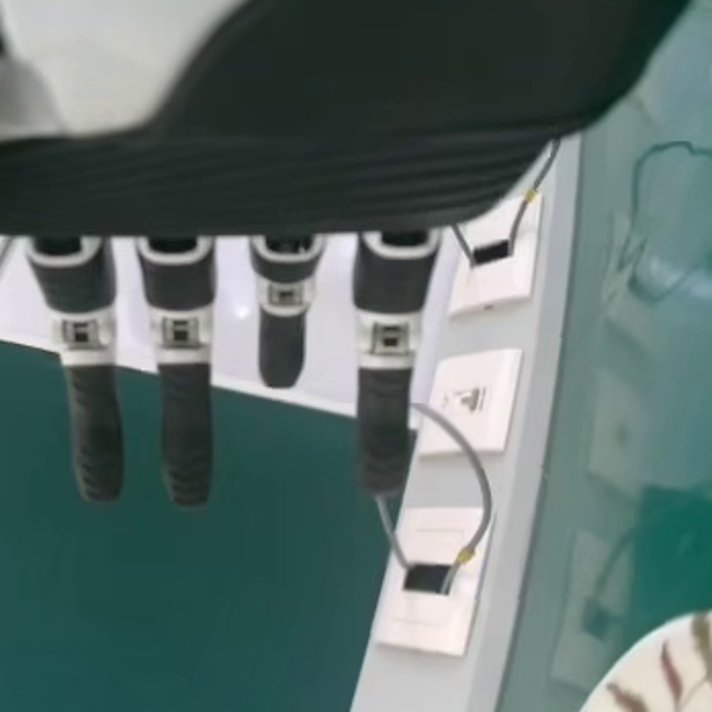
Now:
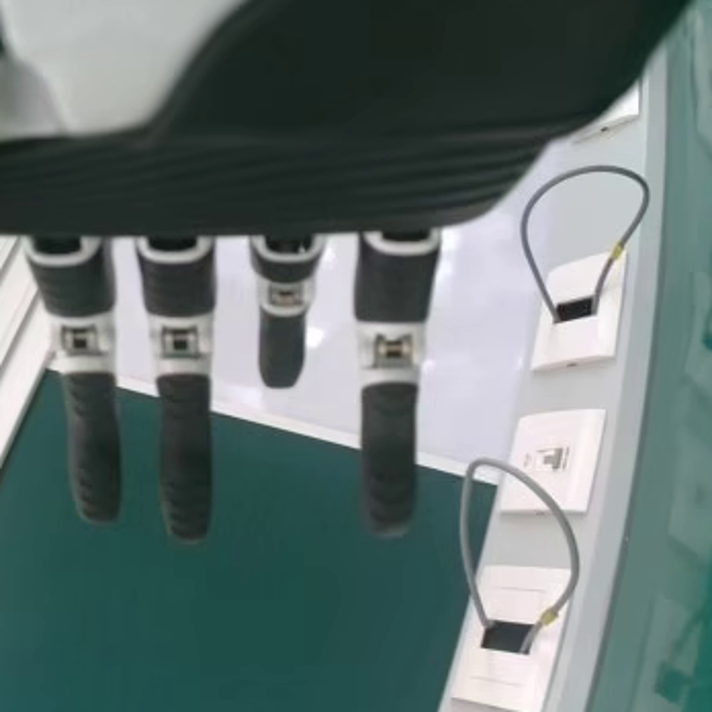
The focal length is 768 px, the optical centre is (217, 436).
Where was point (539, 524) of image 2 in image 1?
[455, 465]
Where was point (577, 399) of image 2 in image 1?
[494, 341]
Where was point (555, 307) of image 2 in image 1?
[472, 252]
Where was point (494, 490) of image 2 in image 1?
[415, 434]
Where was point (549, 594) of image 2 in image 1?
[466, 533]
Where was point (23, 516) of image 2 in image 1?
out of view
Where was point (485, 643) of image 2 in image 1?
[407, 586]
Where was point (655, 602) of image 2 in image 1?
[571, 534]
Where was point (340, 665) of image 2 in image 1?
[265, 616]
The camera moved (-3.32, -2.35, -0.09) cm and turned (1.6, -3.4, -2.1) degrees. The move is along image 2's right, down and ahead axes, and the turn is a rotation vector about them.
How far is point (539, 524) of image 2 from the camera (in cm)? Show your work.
In image 1: (455, 465)
Lens distortion: too large to triangulate
Depth by eye ≈ 61.9 cm
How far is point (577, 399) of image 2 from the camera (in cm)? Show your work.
In image 1: (494, 341)
Lens distortion: too large to triangulate
Depth by eye ≈ 65.4 cm
